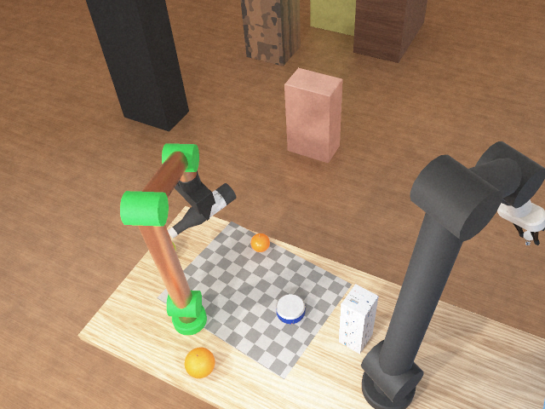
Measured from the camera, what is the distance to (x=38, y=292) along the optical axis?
2.432 meters

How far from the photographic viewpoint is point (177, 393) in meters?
2.077

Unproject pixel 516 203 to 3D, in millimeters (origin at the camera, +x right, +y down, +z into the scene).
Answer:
(532, -3, 1154)

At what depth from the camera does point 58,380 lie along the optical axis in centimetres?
214.5

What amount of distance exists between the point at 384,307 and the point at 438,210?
74.3 centimetres

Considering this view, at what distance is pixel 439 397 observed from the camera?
4.553 ft

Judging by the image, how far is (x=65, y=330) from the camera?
7.530 ft

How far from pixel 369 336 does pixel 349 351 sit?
6.8 centimetres

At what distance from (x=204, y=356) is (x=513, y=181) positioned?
881 millimetres

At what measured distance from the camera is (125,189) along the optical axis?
283.9 centimetres

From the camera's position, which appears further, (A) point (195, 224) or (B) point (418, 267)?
(A) point (195, 224)

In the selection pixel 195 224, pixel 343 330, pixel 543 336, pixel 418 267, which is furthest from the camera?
pixel 543 336

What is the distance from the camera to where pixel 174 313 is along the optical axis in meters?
1.494

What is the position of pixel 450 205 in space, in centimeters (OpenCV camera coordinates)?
(29.4, 0.2, 87.9)

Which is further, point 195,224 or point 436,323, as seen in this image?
point 195,224

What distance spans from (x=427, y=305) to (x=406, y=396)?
15.75 inches

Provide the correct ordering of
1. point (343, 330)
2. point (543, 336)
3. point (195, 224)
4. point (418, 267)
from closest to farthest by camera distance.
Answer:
point (418, 267), point (343, 330), point (195, 224), point (543, 336)

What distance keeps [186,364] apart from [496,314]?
140.0 centimetres

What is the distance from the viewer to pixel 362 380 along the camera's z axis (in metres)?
1.400

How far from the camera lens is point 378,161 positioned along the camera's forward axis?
287.3 cm

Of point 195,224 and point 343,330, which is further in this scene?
point 195,224

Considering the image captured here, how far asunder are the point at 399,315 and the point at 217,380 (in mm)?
578

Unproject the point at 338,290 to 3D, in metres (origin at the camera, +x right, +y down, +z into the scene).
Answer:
(0.200, 0.262, 1.626)
